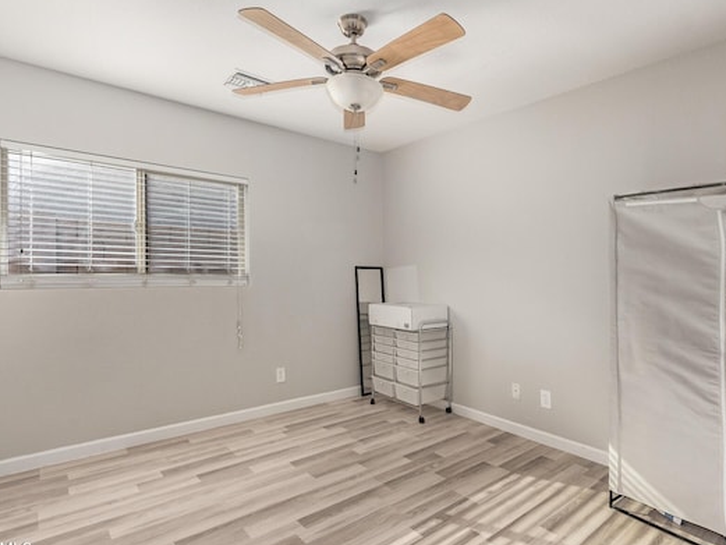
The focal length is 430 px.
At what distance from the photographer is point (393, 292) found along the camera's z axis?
14.3 ft

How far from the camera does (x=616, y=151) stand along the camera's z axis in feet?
8.69

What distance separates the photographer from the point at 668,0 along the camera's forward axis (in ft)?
6.35

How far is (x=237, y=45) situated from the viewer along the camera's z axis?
7.92 feet

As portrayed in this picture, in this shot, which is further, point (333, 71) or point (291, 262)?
point (291, 262)

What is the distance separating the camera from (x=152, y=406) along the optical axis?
312 centimetres

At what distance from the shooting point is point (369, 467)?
2658 millimetres

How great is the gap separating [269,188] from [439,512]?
109 inches

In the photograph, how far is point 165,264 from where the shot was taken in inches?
128

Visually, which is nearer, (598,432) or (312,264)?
(598,432)

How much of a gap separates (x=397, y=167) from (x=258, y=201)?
1468 millimetres

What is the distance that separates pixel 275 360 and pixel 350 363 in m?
0.81

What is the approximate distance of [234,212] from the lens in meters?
3.62

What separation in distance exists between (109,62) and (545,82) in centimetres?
274

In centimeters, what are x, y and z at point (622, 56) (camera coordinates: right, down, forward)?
(151, -126, 244)

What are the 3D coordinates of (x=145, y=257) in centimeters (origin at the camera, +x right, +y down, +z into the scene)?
(-158, -11, 316)

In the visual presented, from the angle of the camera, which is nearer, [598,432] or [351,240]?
[598,432]

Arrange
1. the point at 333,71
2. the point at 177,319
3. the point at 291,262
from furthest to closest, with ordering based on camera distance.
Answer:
the point at 291,262, the point at 177,319, the point at 333,71

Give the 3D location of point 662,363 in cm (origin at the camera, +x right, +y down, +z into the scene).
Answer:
(143, 43, 197)

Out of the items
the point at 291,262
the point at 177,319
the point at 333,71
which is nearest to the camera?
the point at 333,71

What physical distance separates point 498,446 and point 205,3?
3.16 m

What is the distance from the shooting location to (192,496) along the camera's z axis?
2361 millimetres

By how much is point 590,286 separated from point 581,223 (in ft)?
1.39
